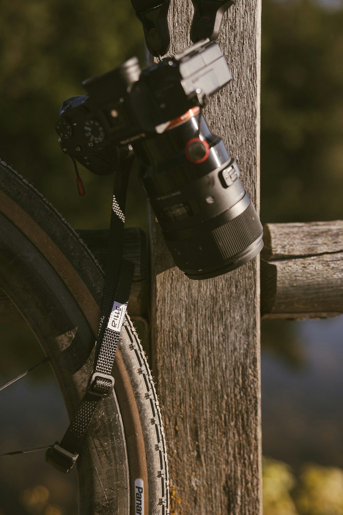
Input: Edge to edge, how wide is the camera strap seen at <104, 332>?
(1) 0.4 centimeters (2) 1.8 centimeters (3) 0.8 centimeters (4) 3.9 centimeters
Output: (2)
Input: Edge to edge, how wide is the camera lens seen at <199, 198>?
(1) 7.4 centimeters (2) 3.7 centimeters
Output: (1)
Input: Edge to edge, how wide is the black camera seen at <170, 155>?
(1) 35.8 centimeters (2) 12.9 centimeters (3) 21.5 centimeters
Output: (2)
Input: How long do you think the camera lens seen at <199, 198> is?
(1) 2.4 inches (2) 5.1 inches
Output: (2)
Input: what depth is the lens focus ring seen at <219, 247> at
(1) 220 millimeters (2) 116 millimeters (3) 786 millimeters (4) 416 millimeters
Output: (4)
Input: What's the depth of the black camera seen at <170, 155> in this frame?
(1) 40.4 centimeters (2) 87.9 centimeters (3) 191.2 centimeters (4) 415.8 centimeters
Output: (1)
